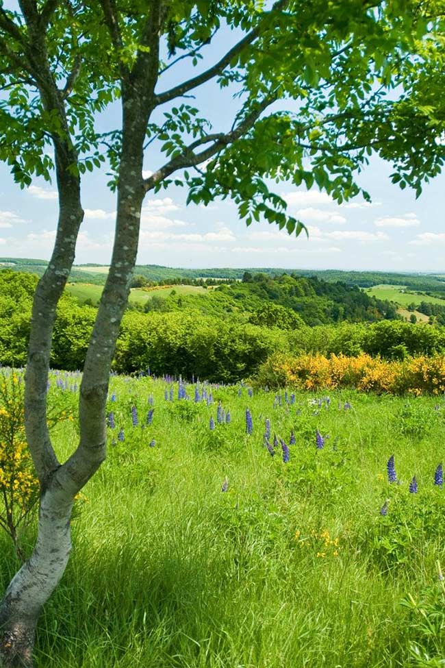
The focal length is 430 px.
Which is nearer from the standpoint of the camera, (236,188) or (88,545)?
(236,188)

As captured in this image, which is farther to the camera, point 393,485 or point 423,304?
point 423,304

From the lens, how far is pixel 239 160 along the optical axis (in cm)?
223

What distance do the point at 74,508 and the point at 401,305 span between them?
60.3m

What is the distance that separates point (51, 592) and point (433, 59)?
484cm

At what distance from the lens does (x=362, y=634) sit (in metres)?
2.56

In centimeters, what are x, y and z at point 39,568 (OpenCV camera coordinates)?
(-104, 133, 246)

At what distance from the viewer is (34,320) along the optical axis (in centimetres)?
253

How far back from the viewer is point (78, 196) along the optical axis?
8.62 ft

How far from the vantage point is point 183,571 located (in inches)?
118

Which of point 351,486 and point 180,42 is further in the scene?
point 351,486

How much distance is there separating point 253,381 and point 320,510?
1007 centimetres

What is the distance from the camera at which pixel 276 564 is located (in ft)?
10.1

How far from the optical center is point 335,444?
199 inches

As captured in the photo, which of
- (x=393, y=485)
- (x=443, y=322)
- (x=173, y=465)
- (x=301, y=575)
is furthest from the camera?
(x=443, y=322)

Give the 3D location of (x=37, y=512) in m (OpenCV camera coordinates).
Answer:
(-1.53, 1.47, 3.59)

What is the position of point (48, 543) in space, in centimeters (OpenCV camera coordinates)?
(-99, 119, 247)

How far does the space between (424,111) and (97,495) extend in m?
4.11

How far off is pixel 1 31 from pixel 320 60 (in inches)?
117

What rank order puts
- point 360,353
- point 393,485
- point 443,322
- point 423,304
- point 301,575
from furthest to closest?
point 423,304
point 443,322
point 360,353
point 393,485
point 301,575

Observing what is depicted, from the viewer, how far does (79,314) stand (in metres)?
23.5

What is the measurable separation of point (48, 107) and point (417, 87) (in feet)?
9.15

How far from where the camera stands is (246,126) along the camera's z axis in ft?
8.98
